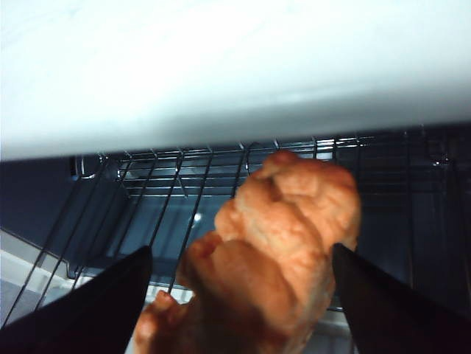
[INFO] the bread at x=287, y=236 horizontal side vs hand: Right.
[INFO] lens-to-bread distance: 110 mm.
